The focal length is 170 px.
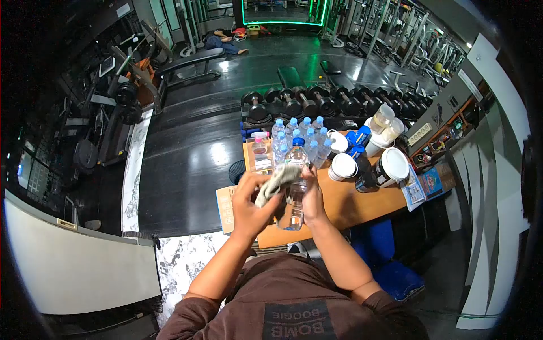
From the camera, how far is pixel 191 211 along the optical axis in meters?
1.62

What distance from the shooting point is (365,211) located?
84.8 centimetres

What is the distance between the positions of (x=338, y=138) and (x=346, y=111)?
0.32 metres

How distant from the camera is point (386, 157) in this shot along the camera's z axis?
0.78 metres

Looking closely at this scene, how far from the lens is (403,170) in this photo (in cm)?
74.9

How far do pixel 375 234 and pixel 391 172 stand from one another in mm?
542

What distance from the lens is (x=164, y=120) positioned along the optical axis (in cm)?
201.5

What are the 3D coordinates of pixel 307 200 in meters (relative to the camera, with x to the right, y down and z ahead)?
(0.082, 0.048, 0.367)

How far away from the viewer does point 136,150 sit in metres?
1.87

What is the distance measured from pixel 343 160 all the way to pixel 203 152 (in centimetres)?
152.3

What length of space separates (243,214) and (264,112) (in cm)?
78.0

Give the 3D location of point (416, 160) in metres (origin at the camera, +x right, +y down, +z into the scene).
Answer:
(1.108, -0.135, 0.959)

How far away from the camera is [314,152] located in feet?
2.64

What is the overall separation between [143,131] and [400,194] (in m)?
3.03

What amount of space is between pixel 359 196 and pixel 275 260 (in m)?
0.64

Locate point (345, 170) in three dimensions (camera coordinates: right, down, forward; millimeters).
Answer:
(384, -42, 821)

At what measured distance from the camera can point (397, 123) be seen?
0.68 m

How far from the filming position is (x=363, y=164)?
1.07 metres
